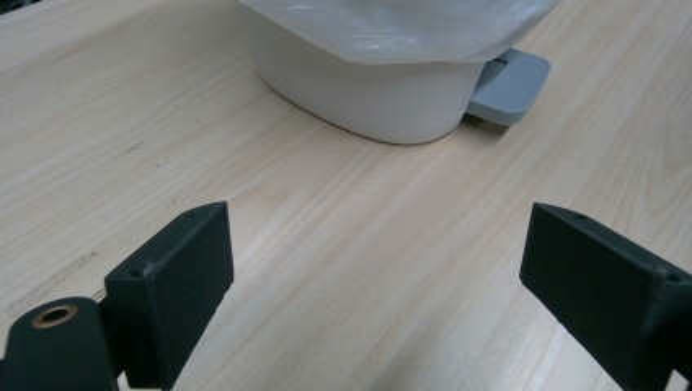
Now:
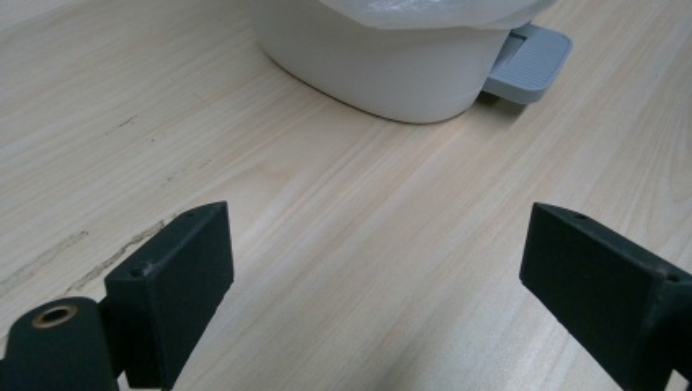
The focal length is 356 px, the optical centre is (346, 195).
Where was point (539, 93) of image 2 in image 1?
[519, 115]
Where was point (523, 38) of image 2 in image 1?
[504, 62]
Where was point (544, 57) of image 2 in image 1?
[524, 80]
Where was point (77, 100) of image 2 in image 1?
[88, 128]
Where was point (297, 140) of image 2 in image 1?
[293, 163]
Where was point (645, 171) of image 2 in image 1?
[623, 186]
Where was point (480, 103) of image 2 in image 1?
[465, 123]
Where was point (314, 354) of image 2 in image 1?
[307, 365]
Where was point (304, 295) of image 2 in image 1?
[298, 310]
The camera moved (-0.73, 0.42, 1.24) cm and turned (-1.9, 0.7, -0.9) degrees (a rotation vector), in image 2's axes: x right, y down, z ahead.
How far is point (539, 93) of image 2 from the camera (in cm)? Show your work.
Same point in image 1: (519, 115)
Lens distortion: small
Corrected for the turn = (519, 115) rotated by (1.9, -0.7, 0.9) degrees = (516, 106)
Disparity in x = 516 - 539 = -23 px
Pixels from centre = 516 - 346 = 170 px
Depth = (focal length * move right - pixels from centre * move ahead) / disparity = (356 * (-0.73) - 170 * 1.24) / (-23) = (-259.88 - 210.8) / (-23) = -470.68 / (-23) = 20.5 cm
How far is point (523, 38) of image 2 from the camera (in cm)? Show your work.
Same point in image 1: (504, 62)
Lens distortion: small
Corrected for the turn = (504, 62) rotated by (1.9, -0.7, 0.9) degrees = (503, 52)
Disparity in x = 503 - 523 = -20 px
Pixels from centre = 503 - 346 = 157 px
Depth = (focal length * move right - pixels from centre * move ahead) / disparity = (356 * (-0.73) - 157 * 1.24) / (-20) = (-259.88 - 194.68) / (-20) = -454.56 / (-20) = 22.7 cm
